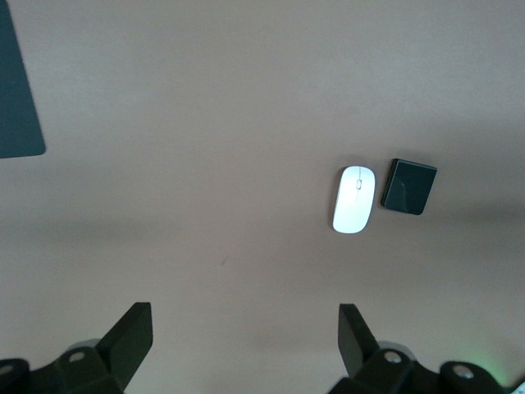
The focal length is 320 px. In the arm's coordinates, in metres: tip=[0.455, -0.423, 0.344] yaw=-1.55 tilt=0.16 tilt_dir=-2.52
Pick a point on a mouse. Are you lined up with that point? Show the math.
Mouse: at (358, 180)
Where the gripper would land: (237, 191)
Gap right in the picture ≈ 0.188 m
Gap up in the picture ≈ 0.015 m
Picture right, in the arm's axes = (cos(yaw), sin(yaw)) = (cos(-1.55), sin(-1.55)) = (0.021, -1.000)
Picture up, in the arm's axes = (-sin(yaw), cos(yaw)) = (1.000, 0.021)
Move = gap right × picture right + gap up × picture up = 0.188 × (0.021, -1.000) + 0.015 × (1.000, 0.021) = (0.019, -0.188) m
Target = tip + move = (0.455, -0.423) + (0.019, -0.188) = (0.474, -0.611) m
Distance to move = √(0.019² + (-0.188)²) = 0.189 m
Lined up (within 0.02 m)? 0.189 ≥ 0.02, so no
